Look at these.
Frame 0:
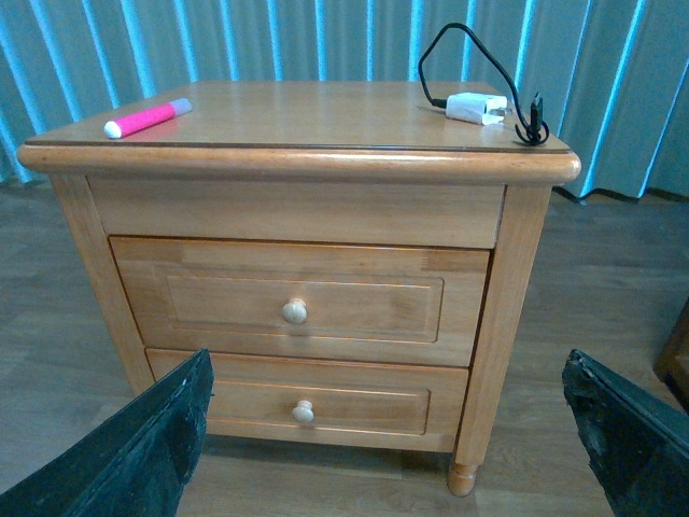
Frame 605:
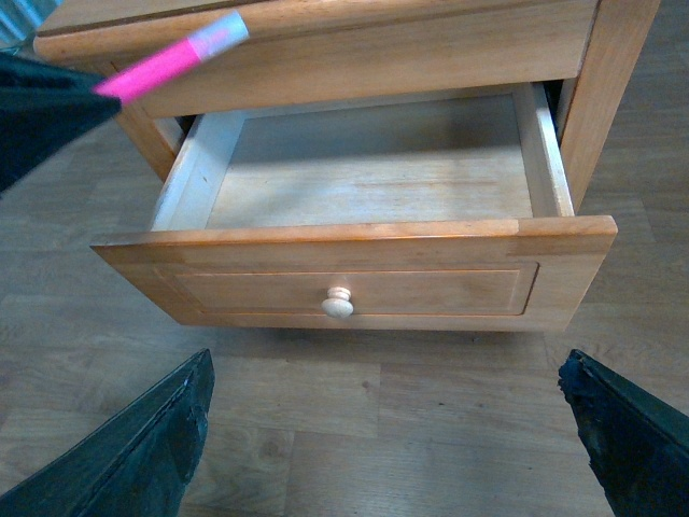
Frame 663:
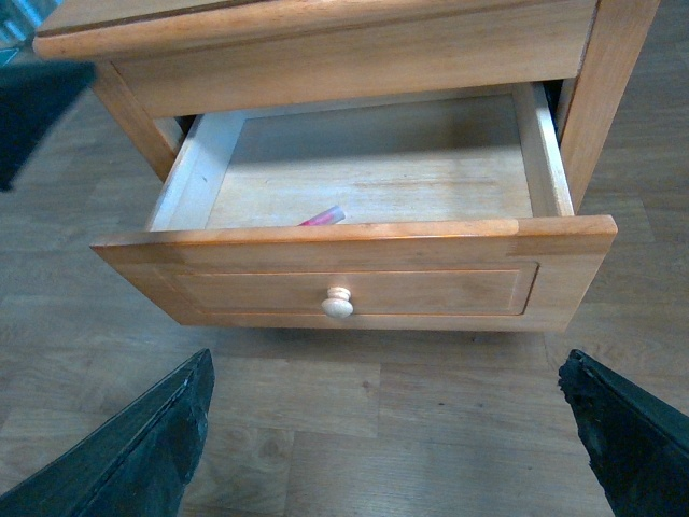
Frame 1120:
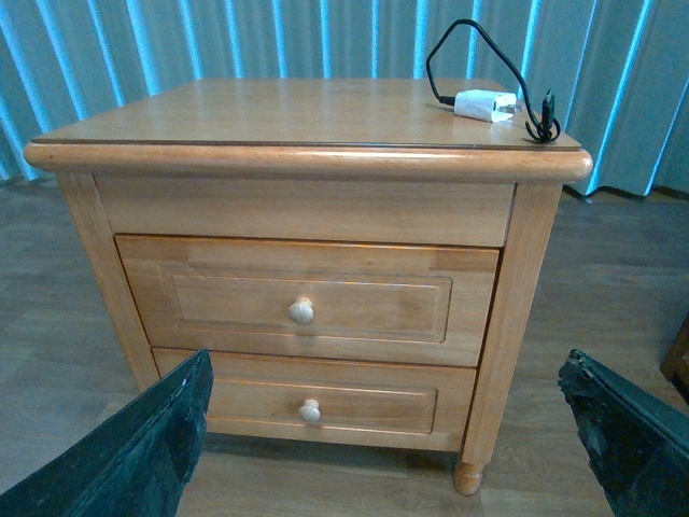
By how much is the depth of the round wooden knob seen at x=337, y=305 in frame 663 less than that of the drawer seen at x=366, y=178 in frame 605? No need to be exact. 11 cm
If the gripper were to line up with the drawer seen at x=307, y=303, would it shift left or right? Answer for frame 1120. left
